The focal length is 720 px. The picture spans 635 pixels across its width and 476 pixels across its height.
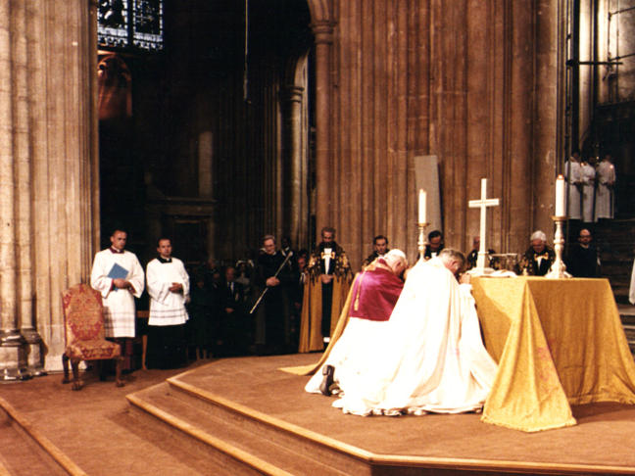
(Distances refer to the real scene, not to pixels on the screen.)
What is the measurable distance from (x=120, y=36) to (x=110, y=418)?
12097 millimetres

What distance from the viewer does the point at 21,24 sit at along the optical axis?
27.2ft

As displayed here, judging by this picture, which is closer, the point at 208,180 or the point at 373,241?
the point at 373,241

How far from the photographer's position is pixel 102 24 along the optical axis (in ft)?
53.4

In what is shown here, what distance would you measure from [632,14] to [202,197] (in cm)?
993

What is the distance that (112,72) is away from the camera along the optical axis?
1603cm

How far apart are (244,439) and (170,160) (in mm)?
11877

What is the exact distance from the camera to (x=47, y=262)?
835 cm

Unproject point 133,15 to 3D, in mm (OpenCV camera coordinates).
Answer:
(-4195, -5090, 16438)

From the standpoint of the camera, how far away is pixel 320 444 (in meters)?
4.43

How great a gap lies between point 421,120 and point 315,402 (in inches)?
226

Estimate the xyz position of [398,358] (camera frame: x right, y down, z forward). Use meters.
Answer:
(0.58, 0.87, 5.18)

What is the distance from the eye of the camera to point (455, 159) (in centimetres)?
998

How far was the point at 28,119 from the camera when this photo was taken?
8.34 metres

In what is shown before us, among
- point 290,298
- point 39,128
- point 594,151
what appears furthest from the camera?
point 594,151

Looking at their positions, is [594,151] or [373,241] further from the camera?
[594,151]

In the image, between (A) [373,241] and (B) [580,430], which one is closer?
(B) [580,430]

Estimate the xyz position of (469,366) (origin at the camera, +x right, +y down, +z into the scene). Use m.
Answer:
(1.10, 0.93, 5.20)

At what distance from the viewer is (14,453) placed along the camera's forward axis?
18.3ft

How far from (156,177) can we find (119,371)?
30.0 feet

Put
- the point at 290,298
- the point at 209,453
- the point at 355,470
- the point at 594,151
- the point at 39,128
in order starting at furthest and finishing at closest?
the point at 594,151, the point at 290,298, the point at 39,128, the point at 209,453, the point at 355,470

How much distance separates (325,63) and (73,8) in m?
3.66

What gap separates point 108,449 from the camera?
5391 millimetres
